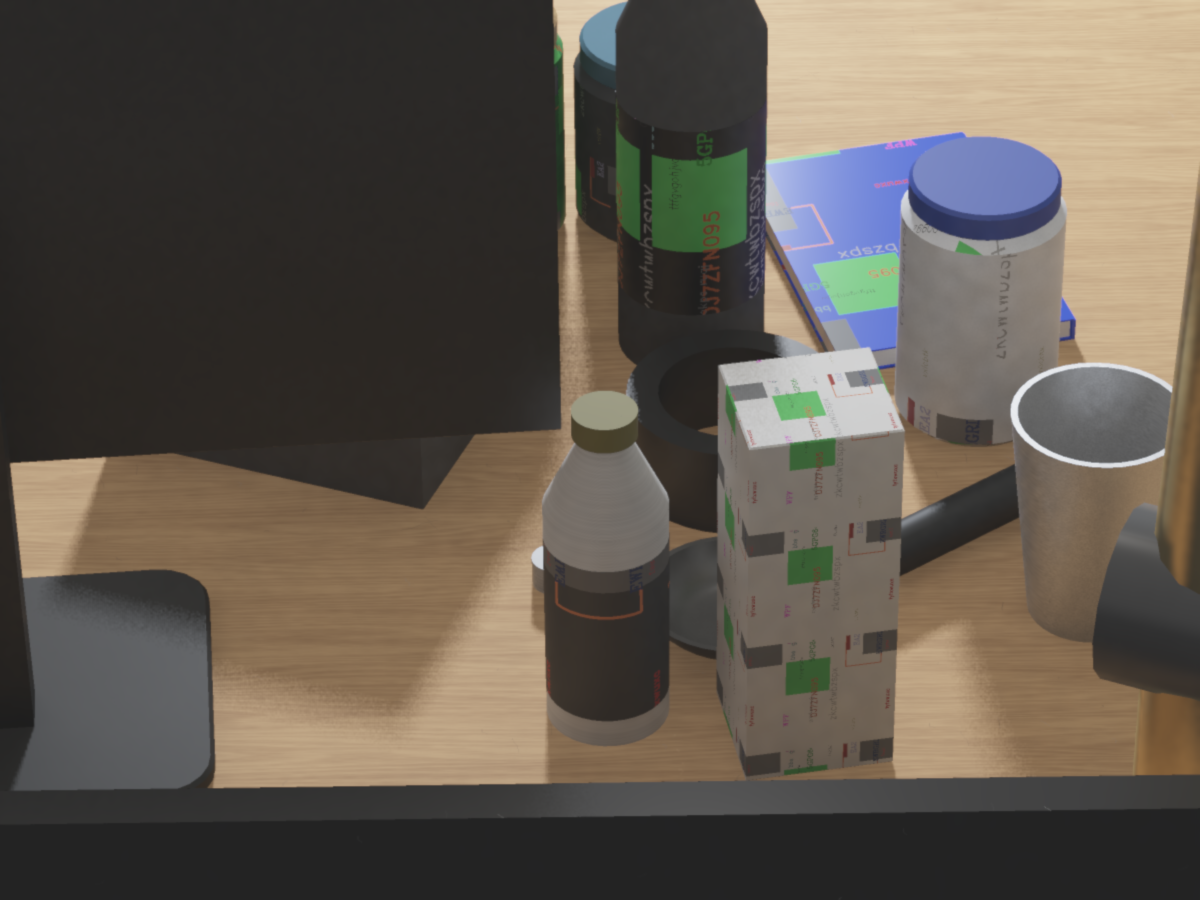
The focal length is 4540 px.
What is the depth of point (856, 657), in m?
2.046
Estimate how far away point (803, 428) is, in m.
1.977
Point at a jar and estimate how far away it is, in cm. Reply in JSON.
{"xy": [977, 285], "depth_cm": 221.9}
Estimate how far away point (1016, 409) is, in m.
2.117
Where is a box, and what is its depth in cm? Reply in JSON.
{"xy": [808, 561], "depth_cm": 200.8}
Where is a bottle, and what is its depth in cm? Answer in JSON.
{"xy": [606, 581], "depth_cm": 204.1}
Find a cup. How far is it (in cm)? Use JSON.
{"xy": [1082, 481], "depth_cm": 208.8}
